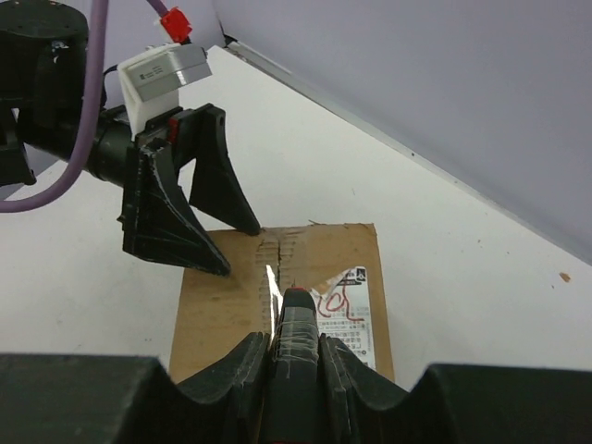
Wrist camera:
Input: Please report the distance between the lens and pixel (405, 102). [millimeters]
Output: 563 mm.
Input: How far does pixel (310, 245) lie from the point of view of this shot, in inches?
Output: 13.5 in.
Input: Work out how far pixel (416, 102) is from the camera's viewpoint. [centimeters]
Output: 54.6 cm.
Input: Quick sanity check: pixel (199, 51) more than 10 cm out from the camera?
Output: Yes.
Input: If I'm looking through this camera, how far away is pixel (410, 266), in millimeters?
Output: 509 mm.
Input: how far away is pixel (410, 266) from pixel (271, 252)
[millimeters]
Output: 250 mm.
